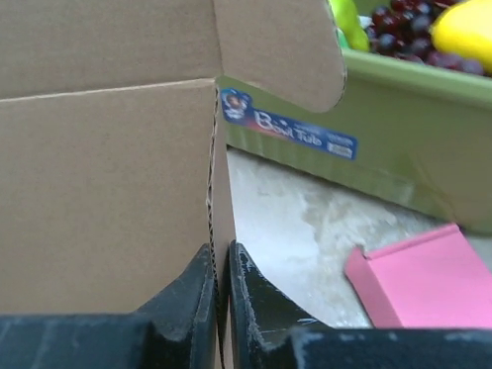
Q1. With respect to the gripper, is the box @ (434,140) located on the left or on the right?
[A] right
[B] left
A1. [A] right

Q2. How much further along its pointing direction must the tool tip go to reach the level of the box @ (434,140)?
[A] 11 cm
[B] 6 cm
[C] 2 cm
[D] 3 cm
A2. [A] 11 cm

